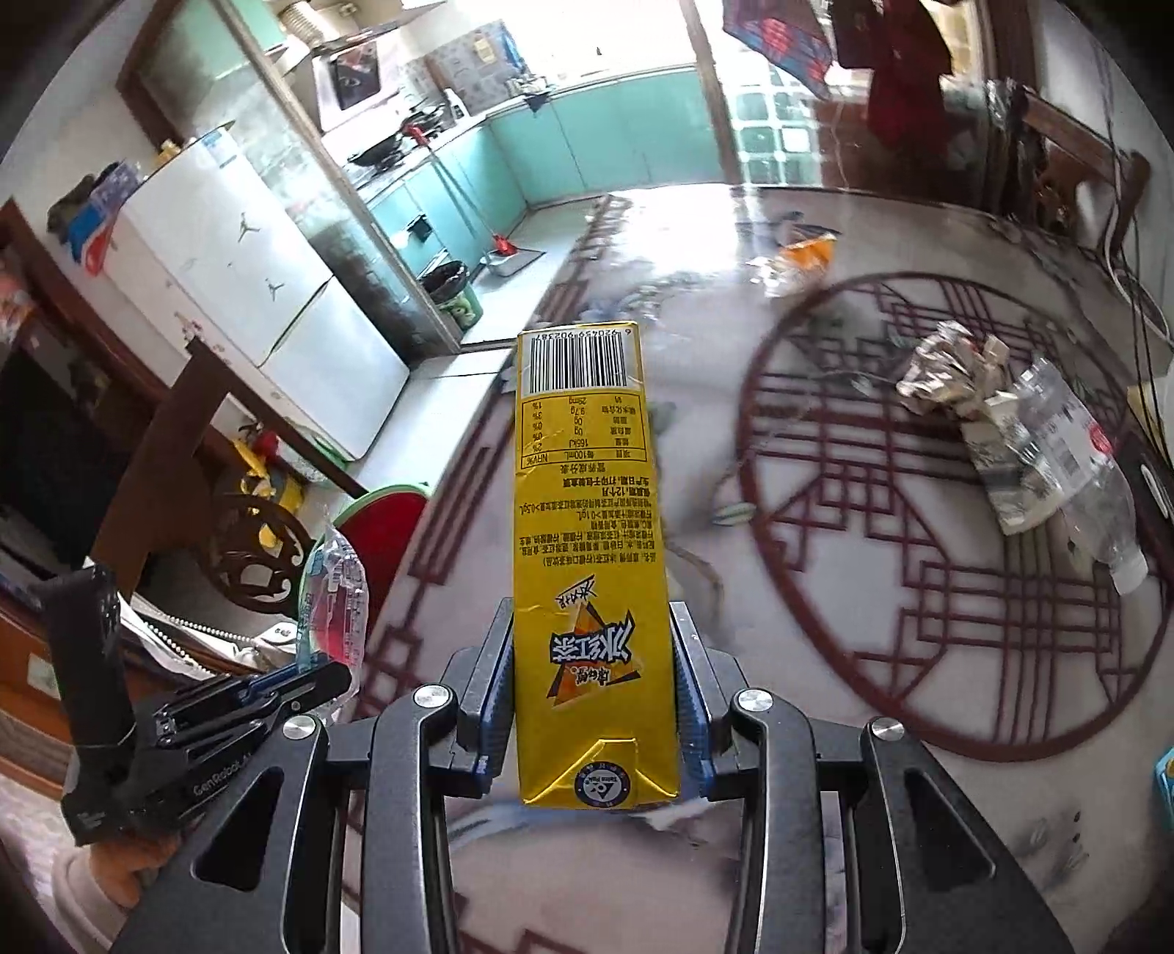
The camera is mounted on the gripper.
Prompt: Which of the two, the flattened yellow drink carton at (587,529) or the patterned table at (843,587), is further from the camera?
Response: The patterned table

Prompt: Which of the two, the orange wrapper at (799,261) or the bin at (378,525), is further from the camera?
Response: The bin

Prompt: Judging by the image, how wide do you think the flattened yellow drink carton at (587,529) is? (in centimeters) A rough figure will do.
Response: 4 centimeters

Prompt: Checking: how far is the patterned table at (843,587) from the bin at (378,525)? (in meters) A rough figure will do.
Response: 0.54 meters

